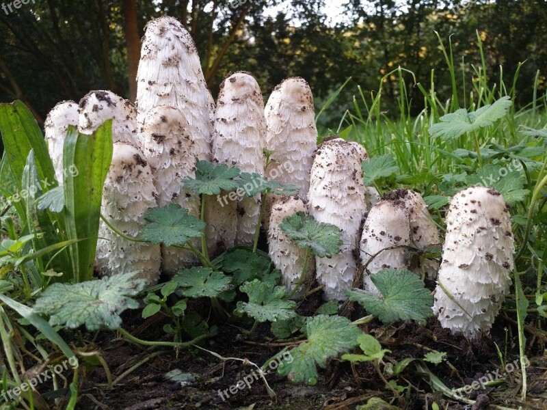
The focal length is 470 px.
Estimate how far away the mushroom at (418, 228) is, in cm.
29.9
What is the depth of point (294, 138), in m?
0.337
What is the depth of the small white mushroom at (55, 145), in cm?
30.3
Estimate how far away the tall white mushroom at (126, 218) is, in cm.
27.2
